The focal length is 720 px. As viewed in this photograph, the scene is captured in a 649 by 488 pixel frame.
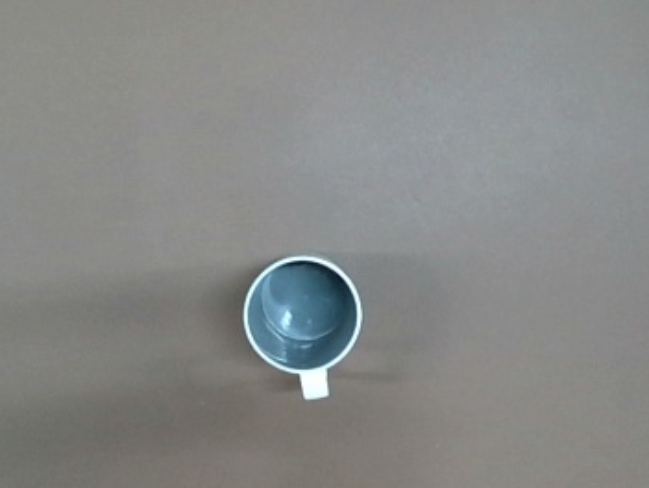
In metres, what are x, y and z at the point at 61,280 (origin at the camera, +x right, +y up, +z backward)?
(-0.218, -0.031, -0.597)

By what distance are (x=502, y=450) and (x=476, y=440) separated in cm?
2.4

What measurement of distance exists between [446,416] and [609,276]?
0.181 meters

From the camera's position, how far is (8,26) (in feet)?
1.915

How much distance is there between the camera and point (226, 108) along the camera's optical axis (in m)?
0.587

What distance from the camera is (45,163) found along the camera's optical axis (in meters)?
0.591

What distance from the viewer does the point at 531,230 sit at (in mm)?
593

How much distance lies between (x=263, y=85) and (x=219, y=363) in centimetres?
23.1

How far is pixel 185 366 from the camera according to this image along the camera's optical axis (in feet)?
1.976

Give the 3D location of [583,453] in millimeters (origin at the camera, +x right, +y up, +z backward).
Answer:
(226, -183, -605)

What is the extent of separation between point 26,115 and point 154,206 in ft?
0.406

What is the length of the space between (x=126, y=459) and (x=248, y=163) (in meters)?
0.274

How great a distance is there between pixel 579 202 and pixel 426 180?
0.423ft

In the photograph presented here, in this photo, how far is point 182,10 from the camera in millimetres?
582

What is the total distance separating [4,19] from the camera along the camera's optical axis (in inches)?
22.97

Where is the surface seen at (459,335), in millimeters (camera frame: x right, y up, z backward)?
(114, -78, -599)

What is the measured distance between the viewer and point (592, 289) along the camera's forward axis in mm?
595

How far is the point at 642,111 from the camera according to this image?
58.5cm
